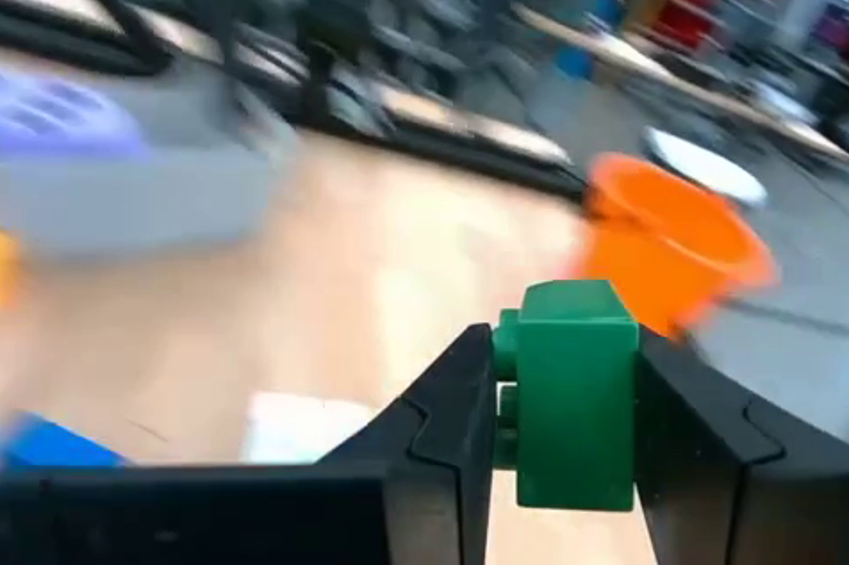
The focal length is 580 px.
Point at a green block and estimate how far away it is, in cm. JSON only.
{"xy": [569, 339], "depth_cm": 9.1}
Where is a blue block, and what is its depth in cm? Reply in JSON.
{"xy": [41, 446], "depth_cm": 24.4}
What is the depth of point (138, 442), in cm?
29.3
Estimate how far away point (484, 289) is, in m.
0.53
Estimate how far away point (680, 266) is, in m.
0.45
